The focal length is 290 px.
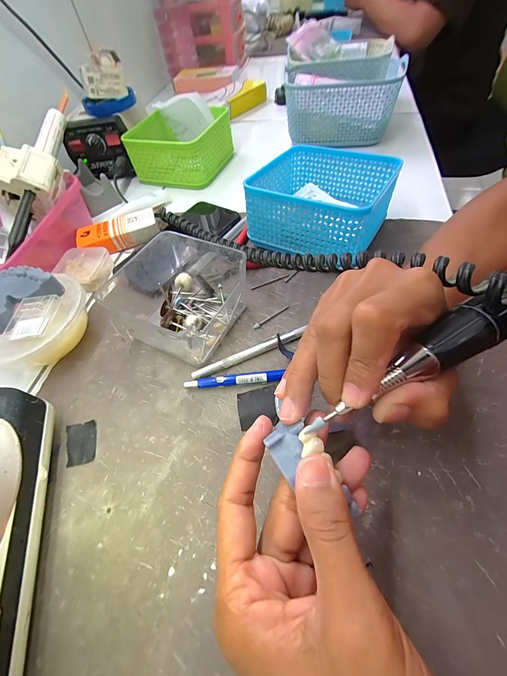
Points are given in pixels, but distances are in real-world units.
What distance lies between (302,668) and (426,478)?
135mm

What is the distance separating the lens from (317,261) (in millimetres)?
219

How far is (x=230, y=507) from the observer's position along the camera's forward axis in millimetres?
139

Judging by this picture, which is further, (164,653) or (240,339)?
(240,339)

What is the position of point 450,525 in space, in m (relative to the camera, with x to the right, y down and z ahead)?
(0.119, 0.113, 0.176)

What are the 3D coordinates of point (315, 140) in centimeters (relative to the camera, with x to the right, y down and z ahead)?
(9.7, -31.3, 45.5)

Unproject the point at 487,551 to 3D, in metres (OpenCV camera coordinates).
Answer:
(0.134, 0.123, 0.167)

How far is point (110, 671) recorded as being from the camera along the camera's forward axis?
15.5cm

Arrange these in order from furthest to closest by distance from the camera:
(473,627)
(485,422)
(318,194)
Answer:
(318,194)
(485,422)
(473,627)

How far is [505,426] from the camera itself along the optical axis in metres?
0.204

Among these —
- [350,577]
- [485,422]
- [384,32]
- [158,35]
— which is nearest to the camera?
[350,577]

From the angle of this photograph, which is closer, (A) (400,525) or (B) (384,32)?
(A) (400,525)

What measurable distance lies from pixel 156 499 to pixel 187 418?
0.191 feet

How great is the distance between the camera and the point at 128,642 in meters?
0.160

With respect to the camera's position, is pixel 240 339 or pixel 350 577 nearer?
pixel 350 577

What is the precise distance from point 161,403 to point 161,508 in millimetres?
76

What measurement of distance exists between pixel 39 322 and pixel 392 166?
383mm

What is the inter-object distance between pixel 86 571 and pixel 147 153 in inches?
18.85

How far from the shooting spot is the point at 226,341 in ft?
0.879

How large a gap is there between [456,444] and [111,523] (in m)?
0.240

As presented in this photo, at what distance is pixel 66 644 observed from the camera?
0.162m

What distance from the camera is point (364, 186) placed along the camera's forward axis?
341 mm

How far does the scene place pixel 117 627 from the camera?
16.4cm
